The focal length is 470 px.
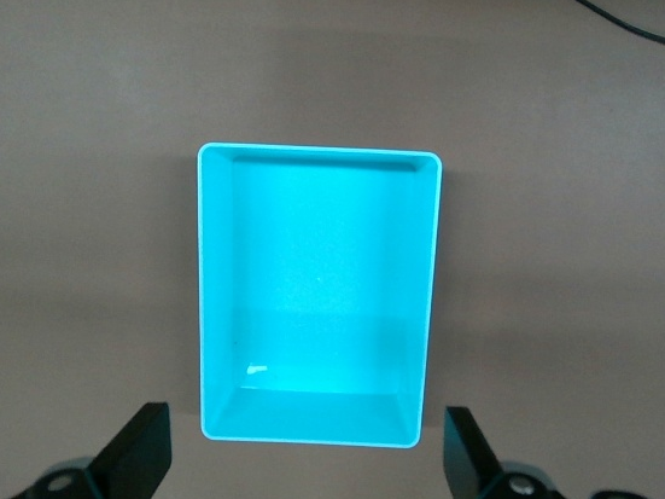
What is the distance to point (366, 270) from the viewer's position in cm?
57.7

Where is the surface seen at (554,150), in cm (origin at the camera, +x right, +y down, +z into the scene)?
(26.5, -11.8, 54.7)

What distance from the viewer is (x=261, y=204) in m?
0.57

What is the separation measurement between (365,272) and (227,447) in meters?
0.30

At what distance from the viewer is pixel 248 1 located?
1.737 ft

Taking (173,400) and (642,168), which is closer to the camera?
(642,168)

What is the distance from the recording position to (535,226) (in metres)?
0.56

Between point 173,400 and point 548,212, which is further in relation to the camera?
point 173,400

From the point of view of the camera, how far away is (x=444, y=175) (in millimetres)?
557

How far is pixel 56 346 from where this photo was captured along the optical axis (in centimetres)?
60.9

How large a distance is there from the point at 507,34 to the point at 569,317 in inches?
13.81

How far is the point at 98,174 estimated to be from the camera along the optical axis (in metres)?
0.57

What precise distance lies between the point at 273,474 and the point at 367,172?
42.0 centimetres

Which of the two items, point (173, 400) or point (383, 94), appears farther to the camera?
point (173, 400)

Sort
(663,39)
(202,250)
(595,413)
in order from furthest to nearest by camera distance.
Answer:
(595,413), (663,39), (202,250)

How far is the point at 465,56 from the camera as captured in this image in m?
0.53

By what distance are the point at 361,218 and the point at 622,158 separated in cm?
32.0

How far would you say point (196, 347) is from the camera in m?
0.60

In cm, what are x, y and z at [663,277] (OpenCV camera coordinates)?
(41.3, 3.5, 56.9)

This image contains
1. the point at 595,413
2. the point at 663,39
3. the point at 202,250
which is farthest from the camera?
the point at 595,413

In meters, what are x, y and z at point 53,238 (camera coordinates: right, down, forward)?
(-0.347, -0.014, 0.584)

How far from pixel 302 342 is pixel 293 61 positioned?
13.43 inches

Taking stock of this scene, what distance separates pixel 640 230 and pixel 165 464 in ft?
1.98
